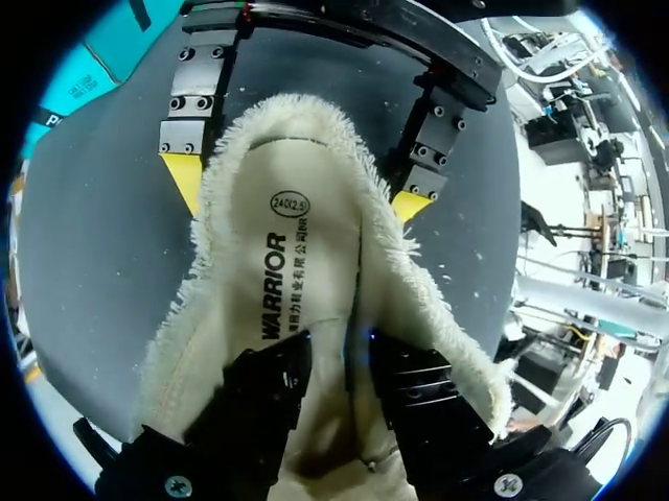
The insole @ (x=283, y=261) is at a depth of 102 millimeters.
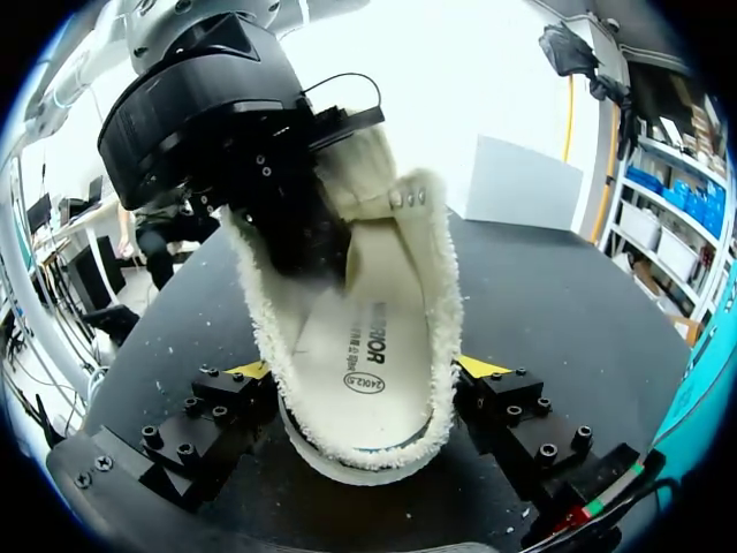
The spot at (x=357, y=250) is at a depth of 156 millimeters.
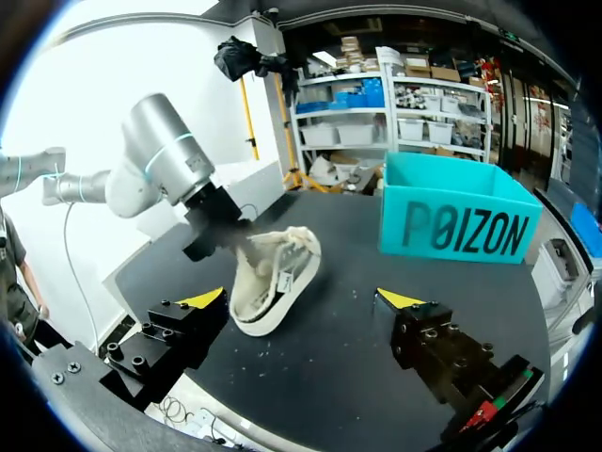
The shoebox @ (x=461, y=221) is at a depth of 289 millimeters.
